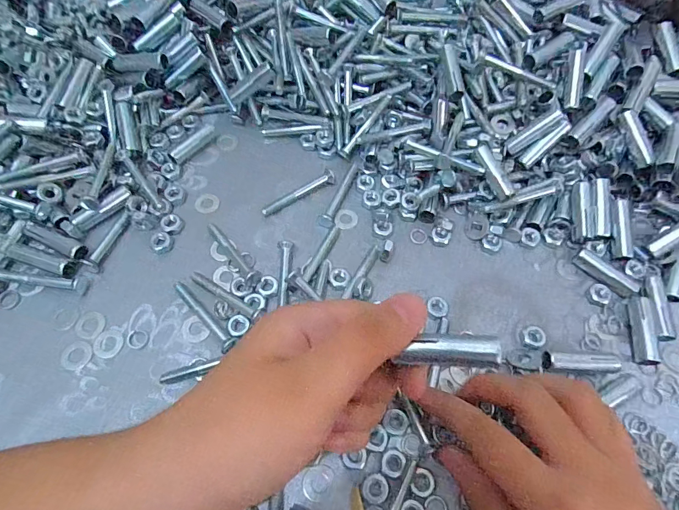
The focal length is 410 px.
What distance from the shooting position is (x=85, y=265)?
247 mm

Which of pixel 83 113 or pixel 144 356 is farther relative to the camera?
pixel 83 113

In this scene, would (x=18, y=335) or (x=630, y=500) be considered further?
(x=18, y=335)

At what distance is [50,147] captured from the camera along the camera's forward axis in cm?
27.0

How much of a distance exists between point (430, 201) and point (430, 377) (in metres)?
0.118

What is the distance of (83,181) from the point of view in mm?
268

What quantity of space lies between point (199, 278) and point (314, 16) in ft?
0.697

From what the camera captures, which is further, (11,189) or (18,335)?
(11,189)

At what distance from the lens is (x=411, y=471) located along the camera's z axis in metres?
0.197

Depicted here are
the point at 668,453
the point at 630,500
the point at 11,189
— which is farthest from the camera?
the point at 11,189

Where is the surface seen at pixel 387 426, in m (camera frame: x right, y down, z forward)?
(0.025, 0.089, 0.212)

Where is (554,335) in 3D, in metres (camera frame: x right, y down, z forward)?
(0.128, 0.048, 0.243)

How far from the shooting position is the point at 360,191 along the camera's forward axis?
0.946 feet

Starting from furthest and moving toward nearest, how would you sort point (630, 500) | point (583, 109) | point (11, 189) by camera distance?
1. point (583, 109)
2. point (11, 189)
3. point (630, 500)

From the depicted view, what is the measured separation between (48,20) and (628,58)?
0.428 metres

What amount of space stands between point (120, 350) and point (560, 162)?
307 mm

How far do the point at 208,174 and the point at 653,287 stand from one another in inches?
11.88

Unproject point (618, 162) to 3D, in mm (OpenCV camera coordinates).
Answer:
(190, -63, 280)

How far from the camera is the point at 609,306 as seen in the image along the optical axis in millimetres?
254

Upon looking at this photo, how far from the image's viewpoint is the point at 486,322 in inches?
9.72

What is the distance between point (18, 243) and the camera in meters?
0.251

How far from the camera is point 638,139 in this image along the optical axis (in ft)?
0.902

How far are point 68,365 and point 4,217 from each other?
0.106 metres
